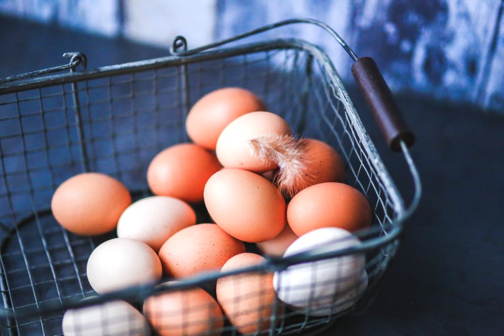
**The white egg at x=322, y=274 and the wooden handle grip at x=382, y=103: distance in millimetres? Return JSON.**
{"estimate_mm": 112}

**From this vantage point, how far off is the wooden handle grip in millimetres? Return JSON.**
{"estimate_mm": 485}

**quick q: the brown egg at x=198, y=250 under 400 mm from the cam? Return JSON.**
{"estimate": false}

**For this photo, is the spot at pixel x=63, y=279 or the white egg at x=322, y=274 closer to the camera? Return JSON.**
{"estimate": "white egg at x=322, y=274"}

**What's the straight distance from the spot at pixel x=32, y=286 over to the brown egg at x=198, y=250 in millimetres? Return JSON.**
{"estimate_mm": 128}

